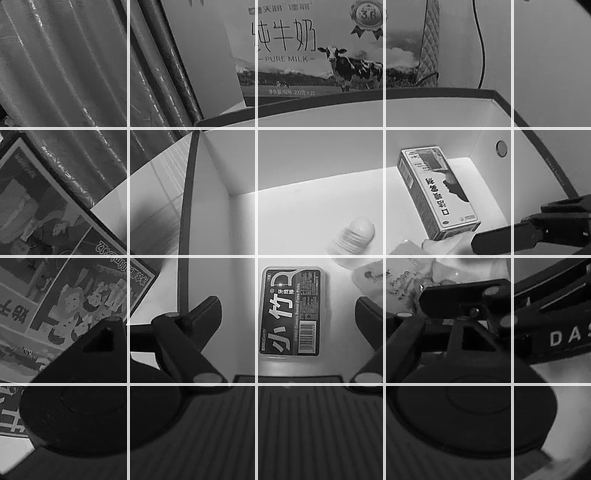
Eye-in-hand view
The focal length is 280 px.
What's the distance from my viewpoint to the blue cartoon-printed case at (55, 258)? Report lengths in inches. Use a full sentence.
The blue cartoon-printed case at (55, 258) has a depth from the camera of 6.3 in.
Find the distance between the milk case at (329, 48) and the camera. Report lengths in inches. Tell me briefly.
The milk case at (329, 48) sits 12.2 in from the camera.
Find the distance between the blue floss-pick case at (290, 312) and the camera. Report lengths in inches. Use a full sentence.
The distance between the lens and the blue floss-pick case at (290, 312) is 8.7 in.
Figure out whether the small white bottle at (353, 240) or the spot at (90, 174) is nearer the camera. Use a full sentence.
Checking the spot at (90, 174) against the small white bottle at (353, 240), the one with less depth is the small white bottle at (353, 240).
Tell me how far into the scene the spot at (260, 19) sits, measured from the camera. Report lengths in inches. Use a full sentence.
The range from the camera to the spot at (260, 19) is 11.4 in.
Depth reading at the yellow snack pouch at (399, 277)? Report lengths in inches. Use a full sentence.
The yellow snack pouch at (399, 277) has a depth from the camera of 9.4 in.
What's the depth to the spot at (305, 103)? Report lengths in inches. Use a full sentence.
From where the picture was taken, the spot at (305, 103) is about 9.4 in away.
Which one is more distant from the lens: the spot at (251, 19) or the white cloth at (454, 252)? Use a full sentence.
Comparing the white cloth at (454, 252) and the spot at (251, 19), the more distant object is the spot at (251, 19).
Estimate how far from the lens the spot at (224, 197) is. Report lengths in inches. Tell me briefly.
The spot at (224, 197) is at a depth of 12.0 in.
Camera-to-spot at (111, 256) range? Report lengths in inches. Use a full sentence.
The range from the camera to the spot at (111, 256) is 8.6 in.
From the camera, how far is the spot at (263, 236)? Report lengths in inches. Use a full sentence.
The distance from the camera to the spot at (263, 236) comes out to 11.9 in.
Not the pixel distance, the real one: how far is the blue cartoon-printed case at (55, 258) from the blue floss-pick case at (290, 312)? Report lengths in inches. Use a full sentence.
The actual distance between the blue cartoon-printed case at (55, 258) and the blue floss-pick case at (290, 312) is close to 7.9 in.
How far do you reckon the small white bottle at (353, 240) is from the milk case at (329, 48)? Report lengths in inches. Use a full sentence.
Measured point to point, the small white bottle at (353, 240) and the milk case at (329, 48) are 10.4 in apart.
